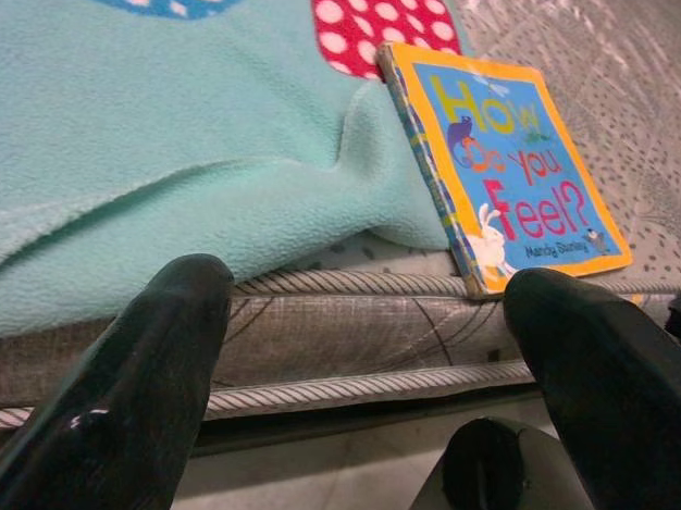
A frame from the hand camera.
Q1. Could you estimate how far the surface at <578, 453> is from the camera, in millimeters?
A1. The camera is 75 mm from the surface at <578, 453>.

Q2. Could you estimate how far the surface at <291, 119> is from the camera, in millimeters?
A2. The camera is 233 mm from the surface at <291, 119>.

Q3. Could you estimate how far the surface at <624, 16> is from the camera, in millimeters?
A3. The camera is 647 mm from the surface at <624, 16>.

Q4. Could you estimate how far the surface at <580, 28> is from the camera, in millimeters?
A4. The camera is 540 mm from the surface at <580, 28>.

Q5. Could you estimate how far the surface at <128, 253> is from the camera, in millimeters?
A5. The camera is 155 mm from the surface at <128, 253>.

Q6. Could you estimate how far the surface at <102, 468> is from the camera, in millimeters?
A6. The camera is 54 mm from the surface at <102, 468>.

